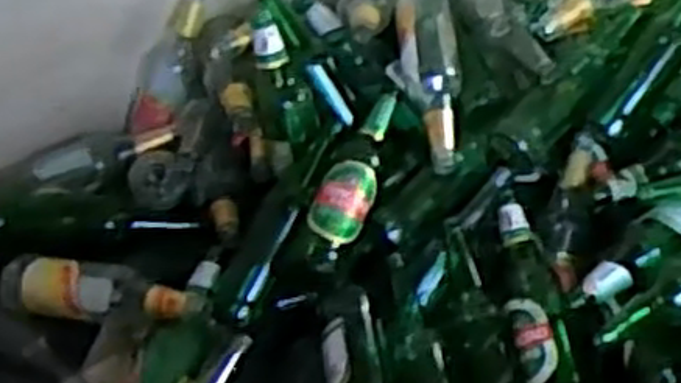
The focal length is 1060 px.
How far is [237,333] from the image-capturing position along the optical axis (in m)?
1.18

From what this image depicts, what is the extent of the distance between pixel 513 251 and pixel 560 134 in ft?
0.55

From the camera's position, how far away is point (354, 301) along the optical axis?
118.4cm

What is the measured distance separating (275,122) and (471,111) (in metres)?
0.23

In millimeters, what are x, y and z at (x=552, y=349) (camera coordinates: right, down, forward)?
(220, 164, 1099)

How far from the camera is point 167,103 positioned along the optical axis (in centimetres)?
139.7

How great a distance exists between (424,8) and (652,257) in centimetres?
41.0

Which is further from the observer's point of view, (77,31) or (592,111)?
(77,31)

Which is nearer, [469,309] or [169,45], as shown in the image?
[469,309]

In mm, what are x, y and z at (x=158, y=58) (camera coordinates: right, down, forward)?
(-227, -169, 1367)

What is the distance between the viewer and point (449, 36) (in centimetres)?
125.7

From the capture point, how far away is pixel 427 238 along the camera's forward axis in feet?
3.95

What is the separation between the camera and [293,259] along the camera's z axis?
3.946ft

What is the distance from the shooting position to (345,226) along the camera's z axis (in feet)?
3.79

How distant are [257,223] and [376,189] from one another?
5.89 inches

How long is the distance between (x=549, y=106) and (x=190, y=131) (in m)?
0.45

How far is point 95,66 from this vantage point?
139.9 centimetres

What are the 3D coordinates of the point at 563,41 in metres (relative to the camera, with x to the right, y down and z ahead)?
(0.268, -0.181, 1.254)

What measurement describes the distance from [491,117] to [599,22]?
0.18 m

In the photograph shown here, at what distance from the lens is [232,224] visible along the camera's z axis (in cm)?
122.5
